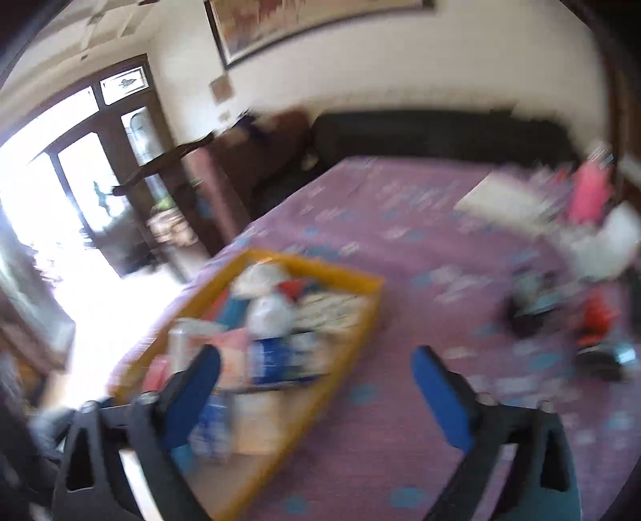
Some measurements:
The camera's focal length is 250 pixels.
Tell me how far into the scene point (225, 126) sits, measured from the camera.
Approx. 84 in

Point (443, 96) closer than point (469, 234)?
No

How far is point (259, 155) from me, looking through this camera?
Approx. 54 in

Which has the lower depth value, point (142, 260) or point (506, 271)?
Point (506, 271)

Give me the depth of point (416, 402).
Approx. 8 in

Using depth, how far is point (416, 402) from point (225, 126)?
Approx. 110 in

